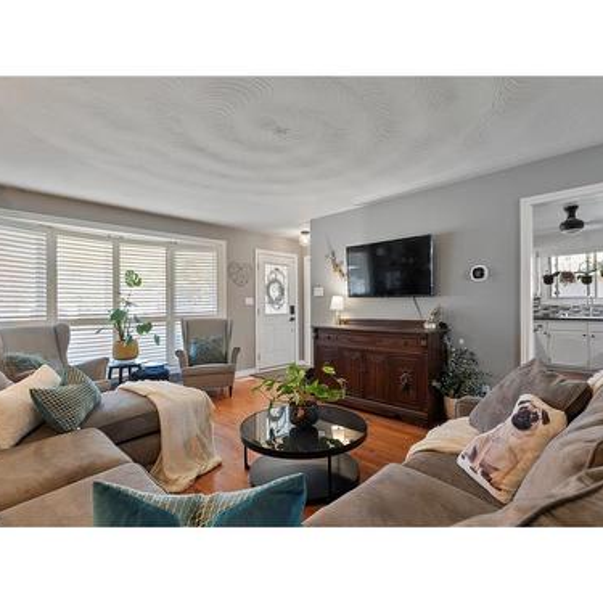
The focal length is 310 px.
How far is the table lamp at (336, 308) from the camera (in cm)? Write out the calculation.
Endpoints: (337, 295), (336, 324)
Actual size ~ 38.2 cm
Apparent size = sqrt((337 - 336)**2 + (324 - 295)**2) = 29 px
Depth = focal length * actual size / apparent size = 310 * 38.2 / 29 = 408.3 cm
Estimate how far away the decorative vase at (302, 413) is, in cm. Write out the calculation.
Endpoints: (289, 414), (318, 414)
Actual size ~ 18.0 cm
Apparent size = 318 - 289 = 29 px
Depth = focal length * actual size / apparent size = 310 * 18.0 / 29 = 192.4 cm
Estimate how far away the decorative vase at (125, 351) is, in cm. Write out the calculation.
Endpoints: (112, 349), (139, 349)
Actual size ~ 31.3 cm
Apparent size = 139 - 112 = 27 px
Depth = focal length * actual size / apparent size = 310 * 31.3 / 27 = 359.4 cm
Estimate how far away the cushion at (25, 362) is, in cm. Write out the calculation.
Endpoints: (4, 365), (45, 362)
Actual size ~ 33.8 cm
Apparent size = sqrt((45 - 4)**2 + (365 - 362)**2) = 41 px
Depth = focal length * actual size / apparent size = 310 * 33.8 / 41 = 255.6 cm
